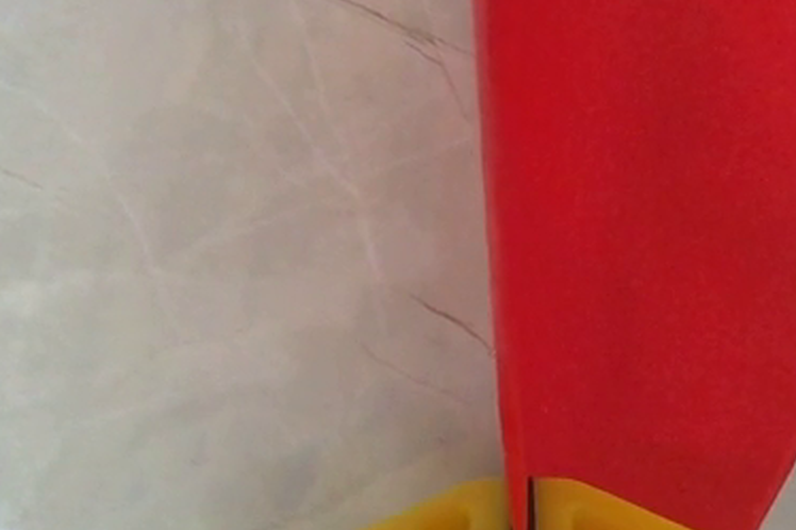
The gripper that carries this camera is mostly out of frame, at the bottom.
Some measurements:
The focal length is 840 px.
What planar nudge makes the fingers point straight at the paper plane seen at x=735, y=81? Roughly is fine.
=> 30 mm to the right and 37 mm up
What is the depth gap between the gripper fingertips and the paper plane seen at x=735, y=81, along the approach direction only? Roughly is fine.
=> ~46 mm
